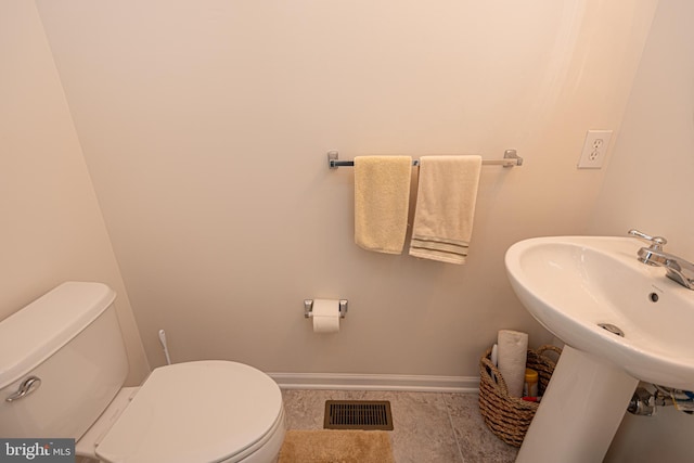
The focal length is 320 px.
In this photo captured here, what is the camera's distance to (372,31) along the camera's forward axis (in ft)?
3.33

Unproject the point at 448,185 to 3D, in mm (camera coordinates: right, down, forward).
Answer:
(350, -157, 1114)

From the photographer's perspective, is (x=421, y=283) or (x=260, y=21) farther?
(x=421, y=283)

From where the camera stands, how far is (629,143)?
3.48 ft

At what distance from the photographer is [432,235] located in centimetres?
117

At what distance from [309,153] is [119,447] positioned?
1.03m

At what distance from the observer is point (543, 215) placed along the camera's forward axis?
1.22 metres

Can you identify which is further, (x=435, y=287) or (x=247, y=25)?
(x=435, y=287)

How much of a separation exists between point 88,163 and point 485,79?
144 cm

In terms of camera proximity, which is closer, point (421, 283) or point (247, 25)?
point (247, 25)

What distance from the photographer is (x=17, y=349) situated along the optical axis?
30.4 inches

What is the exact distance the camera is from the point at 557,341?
140cm

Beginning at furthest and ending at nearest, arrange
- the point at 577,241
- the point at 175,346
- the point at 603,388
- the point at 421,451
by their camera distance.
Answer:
the point at 175,346 > the point at 421,451 > the point at 577,241 > the point at 603,388

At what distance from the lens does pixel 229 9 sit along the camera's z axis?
1010 millimetres

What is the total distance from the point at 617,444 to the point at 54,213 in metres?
2.09

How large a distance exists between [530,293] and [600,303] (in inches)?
14.1

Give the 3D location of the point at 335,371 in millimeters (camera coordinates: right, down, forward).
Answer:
(-54, 668, 1544)

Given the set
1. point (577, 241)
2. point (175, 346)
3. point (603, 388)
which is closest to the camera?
point (603, 388)

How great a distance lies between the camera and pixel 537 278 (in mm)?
960

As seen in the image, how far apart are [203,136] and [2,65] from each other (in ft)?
1.78

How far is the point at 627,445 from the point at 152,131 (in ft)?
6.42

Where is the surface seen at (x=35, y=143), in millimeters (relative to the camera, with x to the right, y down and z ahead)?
(-984, -277, 1020)

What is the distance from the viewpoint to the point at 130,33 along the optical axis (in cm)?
104
